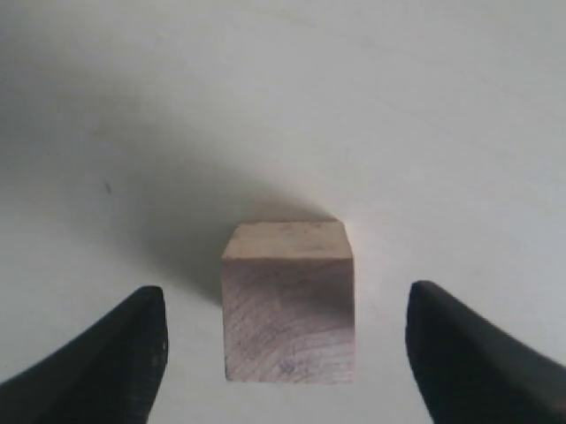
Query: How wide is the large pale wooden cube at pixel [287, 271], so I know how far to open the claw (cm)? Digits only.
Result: 3.7
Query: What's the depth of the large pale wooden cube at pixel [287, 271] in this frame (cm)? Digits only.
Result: 12.3
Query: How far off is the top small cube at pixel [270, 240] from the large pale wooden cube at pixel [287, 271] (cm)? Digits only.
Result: 1.9
